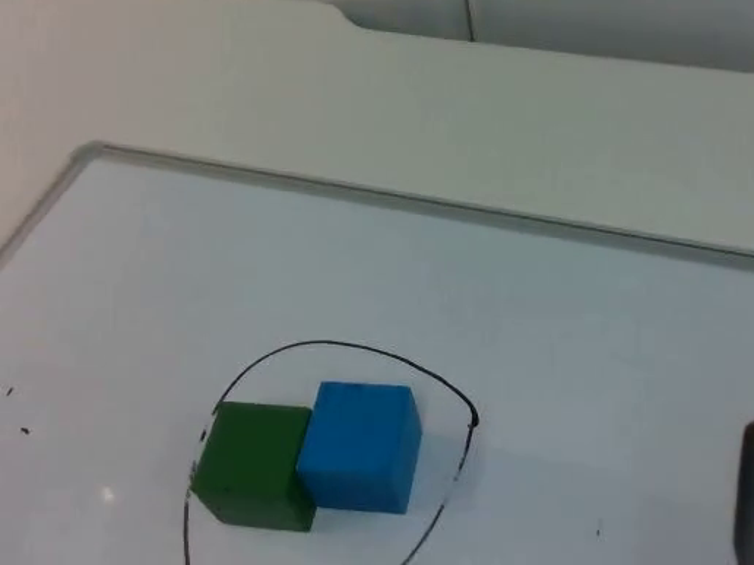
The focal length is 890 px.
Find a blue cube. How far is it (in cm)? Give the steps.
Pixel: (358, 454)
Opposite edges: (355, 508), (364, 385)
Span in the image = sqrt((364 - 355)^2 + (508 - 385)^2) = 123 px
Physical span ≈ 6.5 cm
Distance from the camera = focal length * physical span / span in the image = 890 * 6.5 / 123 = 47.0 cm
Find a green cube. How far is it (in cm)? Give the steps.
Pixel: (249, 485)
Opposite edges: (251, 525), (260, 405)
Span in the image = sqrt((260 - 251)^2 + (525 - 405)^2) = 120 px
Physical span ≈ 6.3 cm
Distance from the camera = focal length * physical span / span in the image = 890 * 6.3 / 120 = 46.7 cm
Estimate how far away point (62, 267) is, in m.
0.617
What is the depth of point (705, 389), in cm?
50.1
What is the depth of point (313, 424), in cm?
45.3
